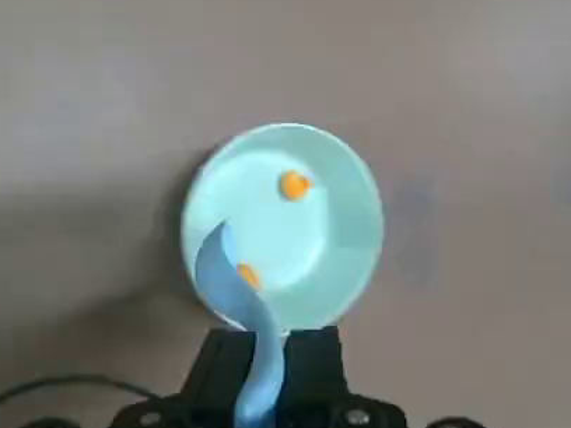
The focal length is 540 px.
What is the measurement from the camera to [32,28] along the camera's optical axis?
0.286 metres

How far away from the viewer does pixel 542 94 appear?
43.2cm

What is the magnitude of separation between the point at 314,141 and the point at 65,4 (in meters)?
0.156

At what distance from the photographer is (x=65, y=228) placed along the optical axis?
301mm

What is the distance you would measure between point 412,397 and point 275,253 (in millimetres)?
160

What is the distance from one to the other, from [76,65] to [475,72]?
0.925 ft

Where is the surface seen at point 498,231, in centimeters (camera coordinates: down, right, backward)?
(1.4, 17.0, -42.4)

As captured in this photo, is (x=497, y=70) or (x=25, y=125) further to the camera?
(x=497, y=70)

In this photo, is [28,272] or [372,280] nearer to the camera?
[28,272]

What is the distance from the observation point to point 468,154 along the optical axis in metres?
0.406

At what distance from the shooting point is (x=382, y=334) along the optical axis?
1.271 feet

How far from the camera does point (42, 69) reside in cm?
28.9

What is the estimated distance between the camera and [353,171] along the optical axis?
1.063ft

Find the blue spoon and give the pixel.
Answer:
(261, 382)

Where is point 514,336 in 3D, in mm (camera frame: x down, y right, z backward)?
(100, 187, -439)

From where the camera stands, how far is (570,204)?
0.454m

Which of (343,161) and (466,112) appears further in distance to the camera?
(466,112)

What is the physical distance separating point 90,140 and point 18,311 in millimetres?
99
